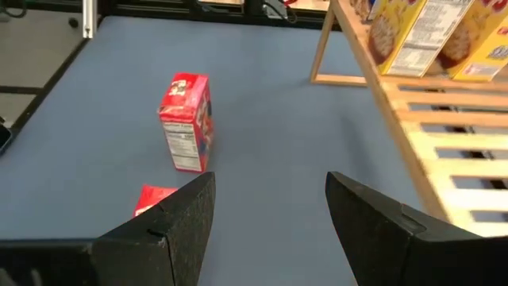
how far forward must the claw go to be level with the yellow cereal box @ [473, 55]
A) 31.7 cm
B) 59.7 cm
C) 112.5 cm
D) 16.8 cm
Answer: D
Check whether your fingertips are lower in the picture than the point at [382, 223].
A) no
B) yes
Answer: A
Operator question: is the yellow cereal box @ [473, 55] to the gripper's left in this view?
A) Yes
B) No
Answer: B
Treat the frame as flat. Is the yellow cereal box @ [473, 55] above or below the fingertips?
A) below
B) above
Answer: B
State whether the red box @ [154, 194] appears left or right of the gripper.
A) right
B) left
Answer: B
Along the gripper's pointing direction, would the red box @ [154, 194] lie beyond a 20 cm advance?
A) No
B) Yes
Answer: A
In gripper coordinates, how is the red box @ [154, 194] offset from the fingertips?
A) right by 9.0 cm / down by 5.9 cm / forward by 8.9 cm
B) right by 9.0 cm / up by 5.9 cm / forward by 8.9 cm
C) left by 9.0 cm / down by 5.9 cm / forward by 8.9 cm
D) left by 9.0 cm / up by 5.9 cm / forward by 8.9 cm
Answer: C
